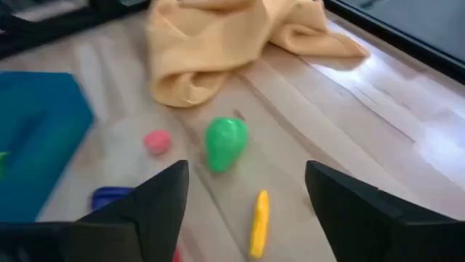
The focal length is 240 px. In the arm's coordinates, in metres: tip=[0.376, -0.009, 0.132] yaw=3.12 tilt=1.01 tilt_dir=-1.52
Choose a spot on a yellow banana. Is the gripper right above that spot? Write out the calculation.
Yellow banana: pixel (262, 206)
Where the gripper would land: (260, 238)
Gap right in the image ≈ 0.004 m
Gap up in the image ≈ 0.029 m
Image right, in the arm's axes = (cos(yaw), sin(yaw)) = (cos(3.12), sin(3.12)) = (-1.000, 0.022)
Image up, in the arm's axes = (-sin(yaw), cos(yaw)) = (-0.022, -1.000)
Move = gap right × image right + gap up × image up = 0.004 × (-1.000, 0.022) + 0.029 × (-0.022, -1.000) = (-0.005, -0.029) m
Target = tip + move = (0.376, -0.009) + (-0.005, -0.029) = (0.371, -0.038) m
Distance to move = √((-0.005)² + (-0.029)²) = 0.029 m
Lined up (within 0.02 m)? 0.029 ≥ 0.02, so no
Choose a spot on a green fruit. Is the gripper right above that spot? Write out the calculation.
Green fruit: pixel (227, 133)
Where the gripper would land: (260, 238)
Gap right in the image ≈ -0.027 m
Gap up in the image ≈ 0.096 m
Image right, in the arm's axes = (cos(yaw), sin(yaw)) = (cos(3.12), sin(3.12)) = (-1.000, 0.022)
Image up, in the arm's axes = (-sin(yaw), cos(yaw)) = (-0.022, -1.000)
Move = gap right × image right + gap up × image up = -0.027 × (-1.000, 0.022) + 0.096 × (-0.022, -1.000) = (0.025, -0.097) m
Target = tip + move = (0.376, -0.009) + (0.025, -0.097) = (0.401, -0.106) m
Distance to move = √(0.025² + (-0.097)²) = 0.100 m
Lined up (within 0.02 m)? 0.100 ≥ 0.02, so no
